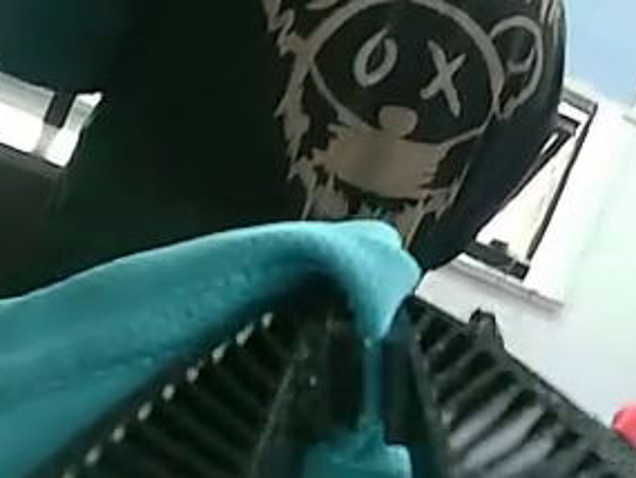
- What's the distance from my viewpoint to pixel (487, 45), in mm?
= 855
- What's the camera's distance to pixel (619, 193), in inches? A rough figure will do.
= 105
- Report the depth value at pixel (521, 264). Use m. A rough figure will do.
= 2.66
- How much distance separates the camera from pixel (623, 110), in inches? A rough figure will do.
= 103
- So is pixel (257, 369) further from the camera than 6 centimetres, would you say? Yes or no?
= Yes
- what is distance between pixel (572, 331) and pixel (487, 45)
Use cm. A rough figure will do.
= 198
